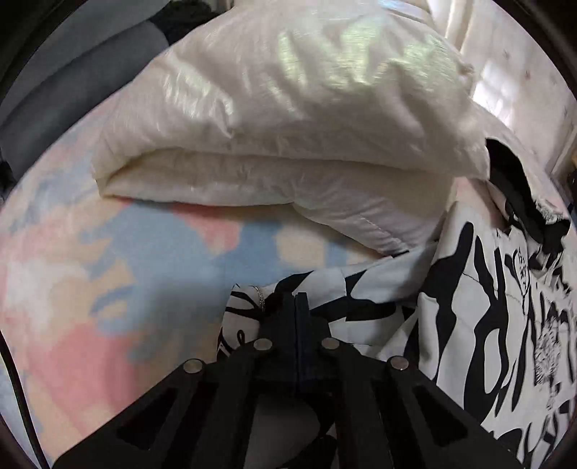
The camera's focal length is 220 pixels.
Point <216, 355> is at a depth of 10.0 cm.
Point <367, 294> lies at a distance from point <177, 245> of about 12.2 cm.
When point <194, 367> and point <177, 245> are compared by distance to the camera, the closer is point <194, 367>.
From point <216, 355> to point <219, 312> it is 2.5 cm.
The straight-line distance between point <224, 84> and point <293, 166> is 6.0 cm.
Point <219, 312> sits 11.6 cm from the camera.
